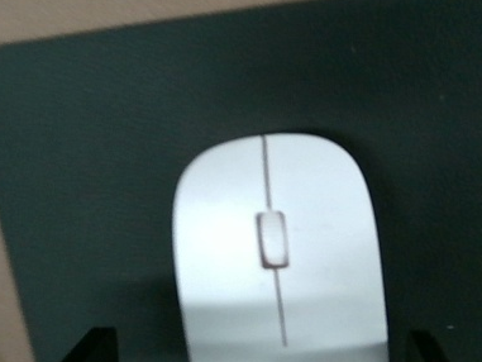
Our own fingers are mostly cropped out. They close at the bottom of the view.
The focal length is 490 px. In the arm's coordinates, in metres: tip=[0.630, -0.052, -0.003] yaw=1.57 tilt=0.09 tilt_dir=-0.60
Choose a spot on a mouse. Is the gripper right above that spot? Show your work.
Mouse: pixel (278, 253)
Spot straight below the gripper: (261, 356)
Error right in the image: about 0.009 m
Error up in the image: about 0.043 m
Image right, in the arm's axes = (cos(yaw), sin(yaw)) = (cos(1.57), sin(1.57)) = (0.001, 1.000)
Image up, in the arm's axes = (-sin(yaw), cos(yaw)) = (-1.000, 0.001)
Move = error right * image right + error up * image up = 0.009 * (0.001, 1.000) + 0.043 * (-1.000, 0.001) = (-0.043, 0.009) m
Target = tip + move = (0.630, -0.052) + (-0.043, 0.009) = (0.587, -0.043) m
Distance to move = sqrt((-0.043)^2 + 0.009^2) = 0.044 m
Lined up (within 0.02 m)? 0.044 >= 0.02, so no
